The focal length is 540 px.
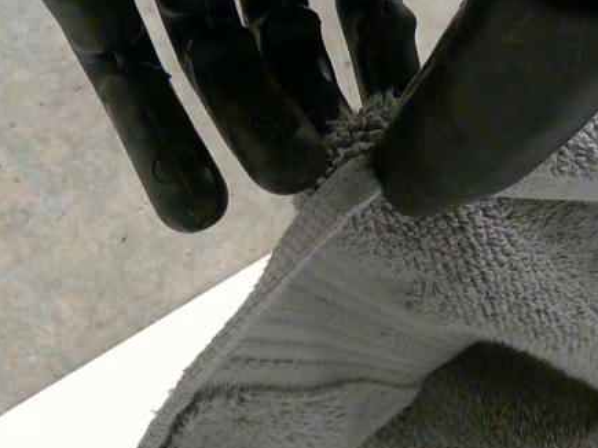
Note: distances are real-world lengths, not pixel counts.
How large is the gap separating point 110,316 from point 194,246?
0.12 metres

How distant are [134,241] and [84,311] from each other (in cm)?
9.0

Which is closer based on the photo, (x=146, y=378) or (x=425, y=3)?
(x=146, y=378)

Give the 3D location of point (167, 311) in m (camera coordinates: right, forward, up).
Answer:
(-0.151, 0.638, -0.101)

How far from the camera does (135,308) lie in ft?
2.05

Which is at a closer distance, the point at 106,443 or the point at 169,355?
the point at 106,443

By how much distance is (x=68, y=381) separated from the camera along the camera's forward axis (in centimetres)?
58.5

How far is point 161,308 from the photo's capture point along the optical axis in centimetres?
63.5

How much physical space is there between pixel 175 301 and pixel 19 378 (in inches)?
6.75

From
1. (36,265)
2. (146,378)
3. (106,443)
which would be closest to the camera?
(106,443)

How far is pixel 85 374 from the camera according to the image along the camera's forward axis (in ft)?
1.91

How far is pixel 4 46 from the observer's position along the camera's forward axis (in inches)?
21.70

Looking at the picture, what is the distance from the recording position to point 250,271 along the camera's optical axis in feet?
2.13

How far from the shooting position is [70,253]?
59.3 centimetres

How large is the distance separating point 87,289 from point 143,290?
0.06m

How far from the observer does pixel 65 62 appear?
1.877ft

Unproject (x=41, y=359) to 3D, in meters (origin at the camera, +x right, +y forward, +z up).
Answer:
(-0.269, 0.593, -0.143)
